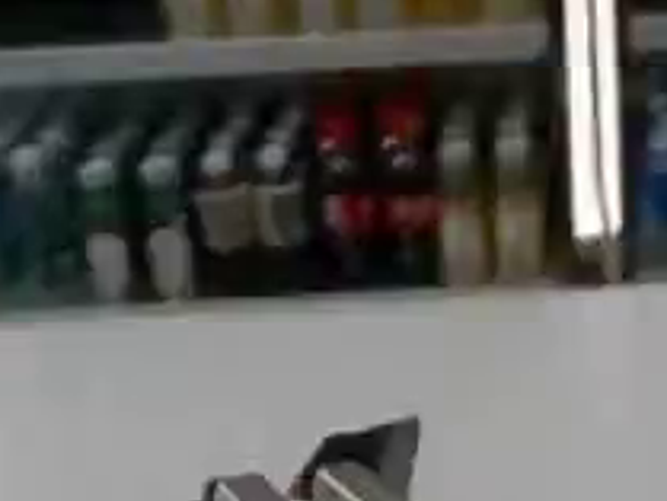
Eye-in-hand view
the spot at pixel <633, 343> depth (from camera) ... 46.3 cm
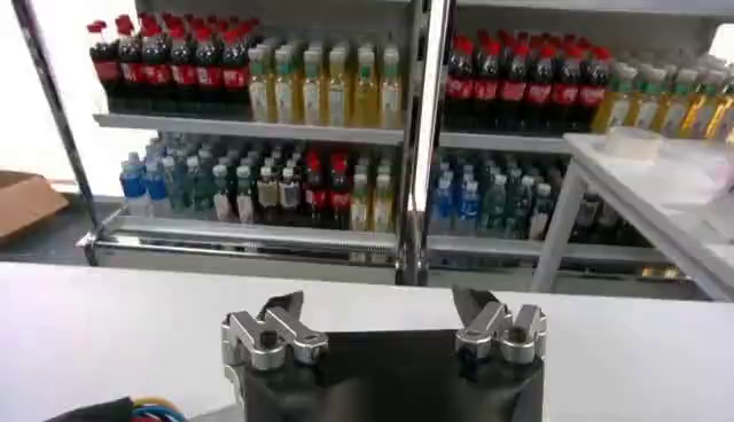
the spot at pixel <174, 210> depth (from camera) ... 120.8 cm
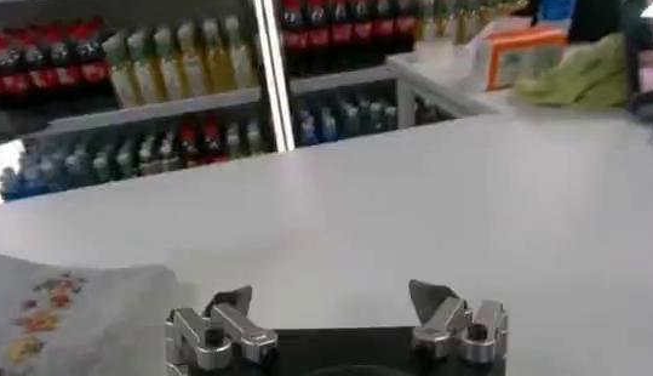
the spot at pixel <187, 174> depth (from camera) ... 56.3 cm
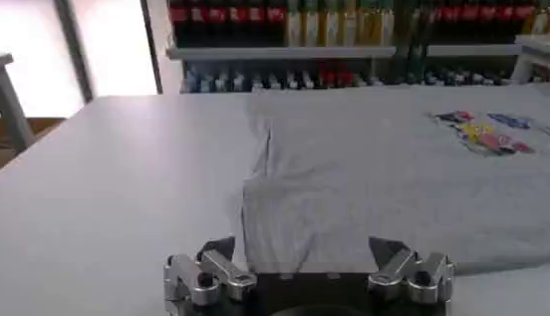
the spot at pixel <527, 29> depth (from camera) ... 129.2 cm
